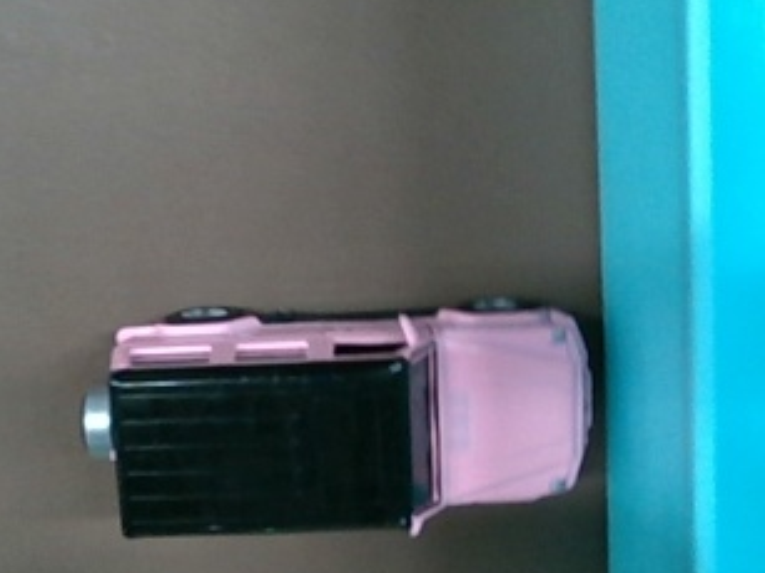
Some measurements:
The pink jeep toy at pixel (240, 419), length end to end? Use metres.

0.119

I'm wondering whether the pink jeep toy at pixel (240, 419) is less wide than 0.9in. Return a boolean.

False

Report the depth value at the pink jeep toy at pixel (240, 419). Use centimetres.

21.5

